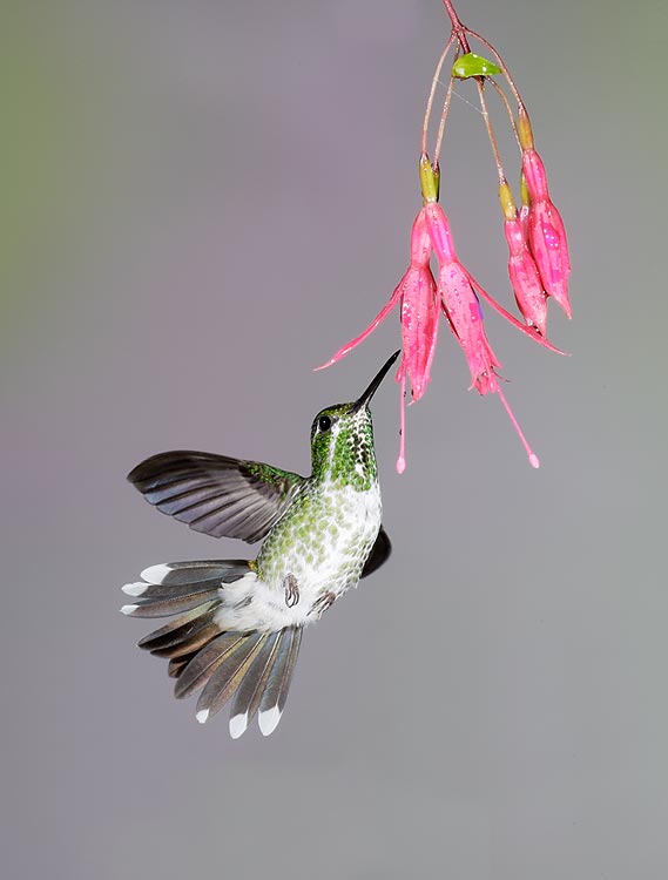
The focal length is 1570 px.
Between the hovering hummingbird at (283, 570) and the hanging pink flower at (411, 323), the nearer to the camera turns out to be the hanging pink flower.
Comparing how far the spot at pixel (396, 0) and the pink tubular flower at (467, 315) are from the camera, the farther is the spot at pixel (396, 0).
Between the spot at pixel (334, 103) and the spot at pixel (352, 441), the nearer to the camera turns out to be the spot at pixel (352, 441).
The picture puts the spot at pixel (545, 629) at a depth of 19 inches.
A straight line from the hovering hummingbird at (283, 570) to the hanging pink flower at (411, 323) would be 3 inches long.
The vector from the pink tubular flower at (467, 315) to the spot at pixel (334, 103) has a length of 7 inches.
